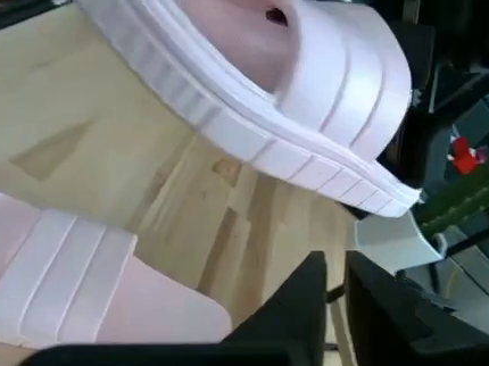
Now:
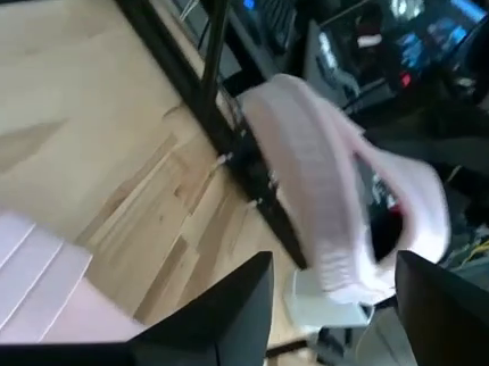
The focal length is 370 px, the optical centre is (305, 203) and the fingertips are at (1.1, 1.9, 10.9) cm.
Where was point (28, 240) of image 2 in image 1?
[73, 230]
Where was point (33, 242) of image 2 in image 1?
[77, 231]
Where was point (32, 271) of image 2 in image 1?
[82, 257]
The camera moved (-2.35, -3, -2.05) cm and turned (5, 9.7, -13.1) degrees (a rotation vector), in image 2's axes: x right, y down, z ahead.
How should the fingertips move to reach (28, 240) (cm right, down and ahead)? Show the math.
In image 1: (73, 230)
Lens distortion: small
Without the rotation = (73, 230) rotated by (-5, -9.7, 13.1) degrees = (-31, 200)
Shift in x = -31 - 28 = -59 px
Pixels from centre = -31 - 305 = -336 px
Depth = (focal length × move right - pixels from centre × move ahead) / shift = (370 × (-2.35) - (-336) × (-2.05)) / (-59) = (-869.5 - 688.8) / (-59) = -1558.3 / (-59) = 26.4 cm
Right of the camera ≈ -20.0 cm
Down from the camera ≈ 2.7 cm
From the fingertips = (right, down, depth) - fingertips = (-20.0, 2.7, 26.4) - (1.1, 1.9, 10.9) = (-21.1, 0.8, 15.5) cm
Would the fingertips close on that exact spot? no
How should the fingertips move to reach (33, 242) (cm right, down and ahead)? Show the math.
In image 1: (77, 231)
Lens distortion: small
Without the rotation = (77, 231) rotated by (-5, -9.7, 13.1) degrees = (-26, 202)
Shift in x = -26 - 33 = -59 px
Pixels from centre = -26 - 305 = -331 px
Depth = (focal length × move right - pixels from centre × move ahead) / shift = (370 × (-2.35) - (-331) × (-2.05)) / (-59) = (-869.5 - 678.55) / (-59) = -1548.05 / (-59) = 26.2 cm
Right of the camera ≈ -19.5 cm
Down from the camera ≈ 2.8 cm
From the fingertips = (right, down, depth) - fingertips = (-19.5, 2.8, 26.2) - (1.1, 1.9, 10.9) = (-20.6, 0.9, 15.3) cm
Would the fingertips close on that exact spot? no
